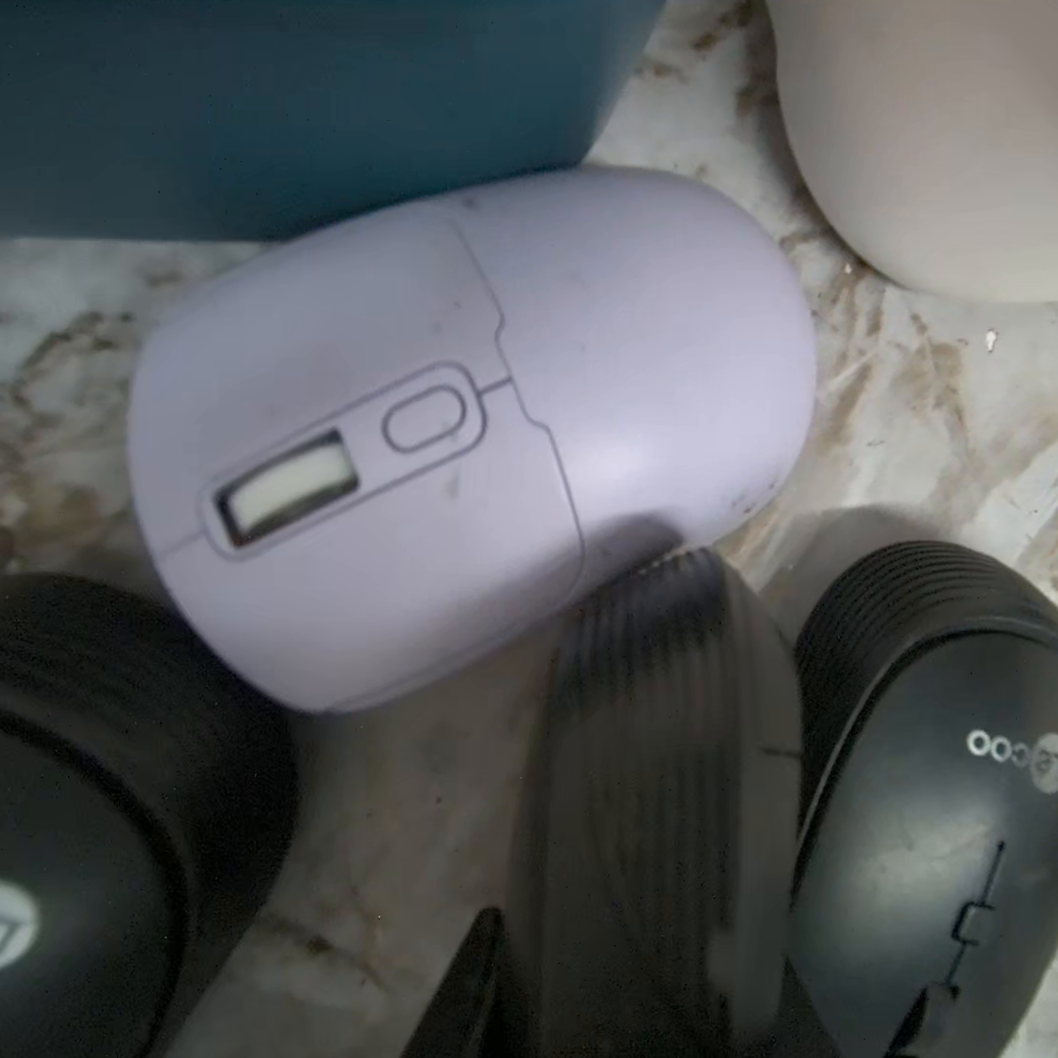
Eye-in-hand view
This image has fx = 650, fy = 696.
The teal bin at <154, 105> is fixed in place; which horizontal direction should the black mouse at <960, 725> be shifted to reach it?
left
With respect to the camera, is the teal bin at <154, 105> moved farther or closer when it's brought to the black mouse at <960, 725>?
farther
Which direction, right or left, would a robot push the lavender oval mouse at <493, 393> to get it to the teal bin at <154, 105>?
left
Vertical direction only, in the image: which way is the lavender oval mouse at <493, 393> from the black mouse at <960, 725>, up or down?
up
Looking from the teal bin at <154, 105> in the image, is the lavender oval mouse at <493, 393> up or down?
down
